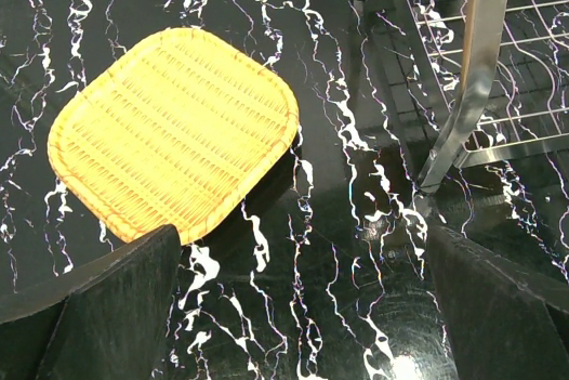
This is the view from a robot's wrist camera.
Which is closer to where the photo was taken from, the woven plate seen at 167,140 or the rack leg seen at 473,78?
That would be the rack leg.
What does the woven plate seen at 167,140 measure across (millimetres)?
Roughly 201 millimetres.
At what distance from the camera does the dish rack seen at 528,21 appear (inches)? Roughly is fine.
Roughly 19 inches.
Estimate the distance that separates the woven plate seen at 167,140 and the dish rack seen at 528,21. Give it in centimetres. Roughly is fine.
About 42 centimetres, straight-line.
